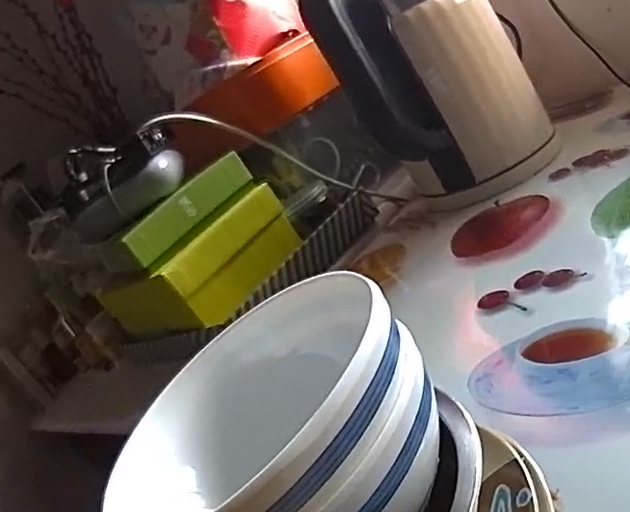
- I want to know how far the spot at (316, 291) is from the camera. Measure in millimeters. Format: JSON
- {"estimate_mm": 200}
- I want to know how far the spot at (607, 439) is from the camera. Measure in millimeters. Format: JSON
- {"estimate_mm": 205}
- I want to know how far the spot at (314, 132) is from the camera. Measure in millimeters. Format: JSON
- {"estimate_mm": 693}
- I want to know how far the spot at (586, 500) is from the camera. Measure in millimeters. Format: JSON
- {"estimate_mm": 186}
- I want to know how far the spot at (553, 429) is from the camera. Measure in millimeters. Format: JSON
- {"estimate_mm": 228}
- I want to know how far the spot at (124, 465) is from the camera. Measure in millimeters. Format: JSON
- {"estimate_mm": 189}
